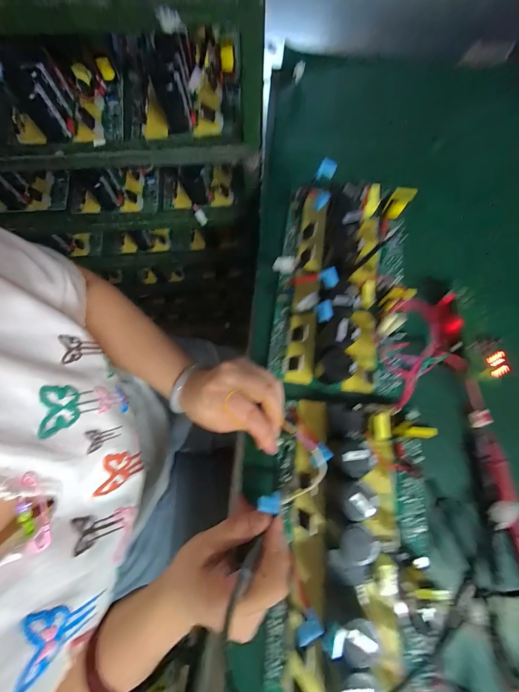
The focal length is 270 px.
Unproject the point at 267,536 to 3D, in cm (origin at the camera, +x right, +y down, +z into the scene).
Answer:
(0.6, 14.8, 20.8)

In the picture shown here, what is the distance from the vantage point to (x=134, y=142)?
32.0 centimetres

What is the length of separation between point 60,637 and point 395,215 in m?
0.496

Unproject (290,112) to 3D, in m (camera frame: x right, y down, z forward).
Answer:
(0.044, -0.334, 0.383)

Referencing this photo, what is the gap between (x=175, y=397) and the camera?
303 millimetres

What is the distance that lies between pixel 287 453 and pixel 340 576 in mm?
106

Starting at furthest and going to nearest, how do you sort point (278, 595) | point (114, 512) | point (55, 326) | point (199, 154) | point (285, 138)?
point (285, 138), point (199, 154), point (114, 512), point (55, 326), point (278, 595)

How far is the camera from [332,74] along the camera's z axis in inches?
15.68

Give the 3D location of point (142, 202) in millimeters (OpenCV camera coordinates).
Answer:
(-197, -242, 453)

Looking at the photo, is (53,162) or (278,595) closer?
(278,595)

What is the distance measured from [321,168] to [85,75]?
32.0 cm

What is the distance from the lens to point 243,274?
26.26 inches

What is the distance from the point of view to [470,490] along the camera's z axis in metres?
0.261

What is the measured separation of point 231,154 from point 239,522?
0.392m

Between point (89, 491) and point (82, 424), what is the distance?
65 millimetres

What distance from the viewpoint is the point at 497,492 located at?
24.8 cm

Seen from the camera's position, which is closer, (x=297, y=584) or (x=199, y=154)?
(x=297, y=584)

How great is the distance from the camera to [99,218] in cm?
43.1

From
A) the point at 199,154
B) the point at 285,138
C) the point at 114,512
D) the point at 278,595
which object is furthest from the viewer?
the point at 285,138

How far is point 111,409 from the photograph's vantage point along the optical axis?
25.5 cm

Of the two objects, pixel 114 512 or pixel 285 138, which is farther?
pixel 285 138

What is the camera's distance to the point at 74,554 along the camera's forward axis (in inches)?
8.59

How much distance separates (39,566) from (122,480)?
0.078 metres
